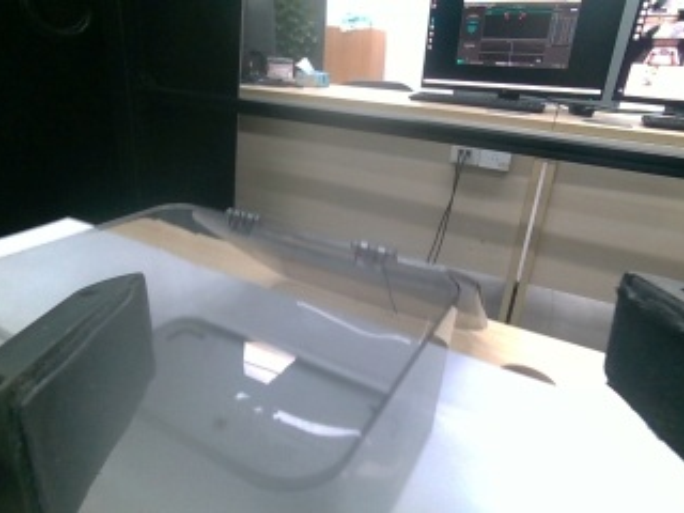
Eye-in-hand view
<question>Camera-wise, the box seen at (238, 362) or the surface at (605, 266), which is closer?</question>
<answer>the box seen at (238, 362)</answer>
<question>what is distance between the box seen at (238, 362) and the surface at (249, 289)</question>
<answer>about 2.2 inches</answer>
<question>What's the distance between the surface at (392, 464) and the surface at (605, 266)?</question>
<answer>about 53.5 inches</answer>
